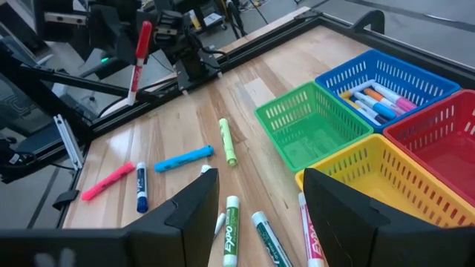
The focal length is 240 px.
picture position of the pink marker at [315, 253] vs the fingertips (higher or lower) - Lower.
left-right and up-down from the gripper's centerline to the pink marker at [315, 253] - Right: 71 mm / down: 151 mm.
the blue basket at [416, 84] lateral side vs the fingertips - Right.
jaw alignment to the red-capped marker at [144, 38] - Left: 125 mm / up: 64 mm.
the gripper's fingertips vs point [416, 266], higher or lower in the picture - Higher.
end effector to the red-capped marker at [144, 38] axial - 218 mm.
